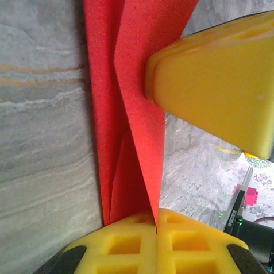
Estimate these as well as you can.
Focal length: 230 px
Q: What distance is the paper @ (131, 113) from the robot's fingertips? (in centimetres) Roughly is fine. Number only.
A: 5
